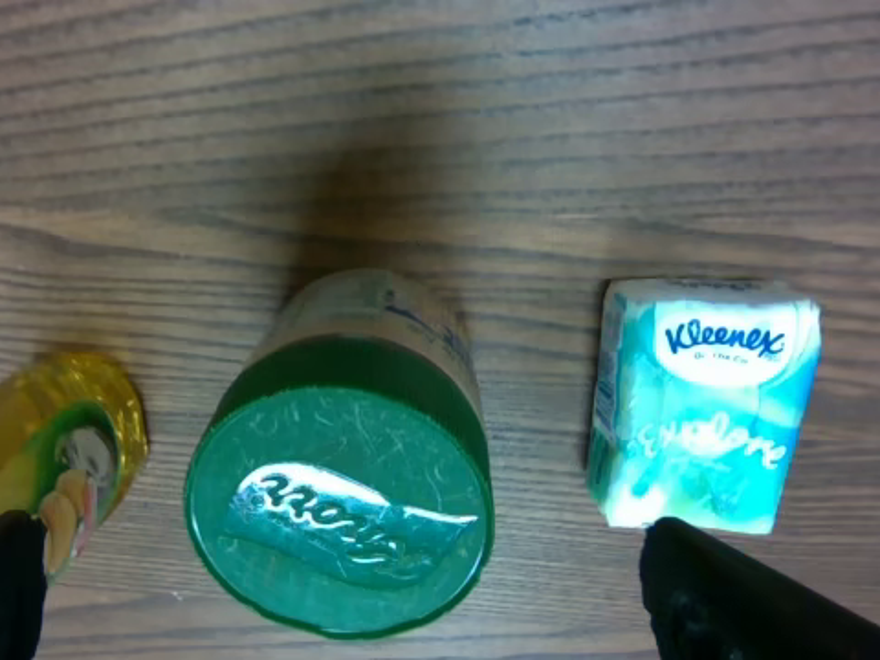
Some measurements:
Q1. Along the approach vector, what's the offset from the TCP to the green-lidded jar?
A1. 1.7 cm

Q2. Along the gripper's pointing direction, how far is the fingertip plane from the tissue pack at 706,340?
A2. 7.4 cm

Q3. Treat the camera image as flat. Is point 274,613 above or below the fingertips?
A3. Below

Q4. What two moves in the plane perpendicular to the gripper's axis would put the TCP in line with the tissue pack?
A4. Right by 9.4 cm, up by 0.1 cm

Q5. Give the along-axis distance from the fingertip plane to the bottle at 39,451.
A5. 6.4 cm

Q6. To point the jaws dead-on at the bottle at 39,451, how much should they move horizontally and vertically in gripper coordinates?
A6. Left by 9.0 cm, down by 2.9 cm

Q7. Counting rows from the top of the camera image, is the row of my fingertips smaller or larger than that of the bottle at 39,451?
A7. Larger

